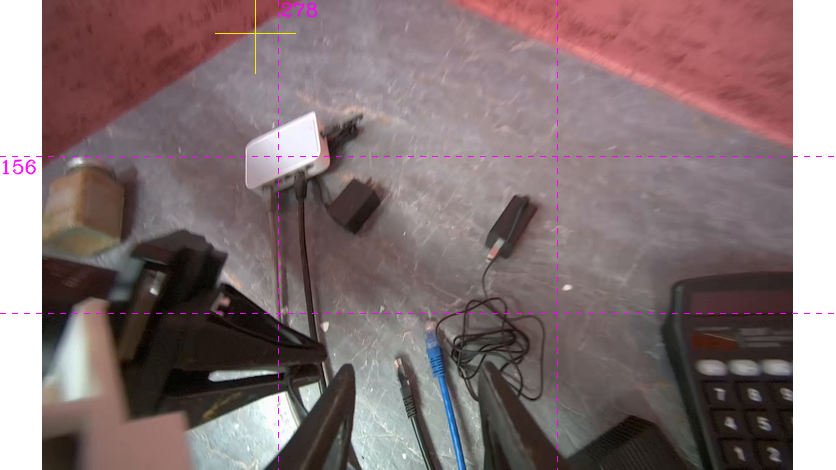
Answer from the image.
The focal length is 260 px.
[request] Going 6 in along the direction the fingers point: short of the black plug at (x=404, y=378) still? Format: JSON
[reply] {"value": false}
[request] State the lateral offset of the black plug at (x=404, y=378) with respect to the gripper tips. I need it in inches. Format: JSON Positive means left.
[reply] {"left_in": 0.2}
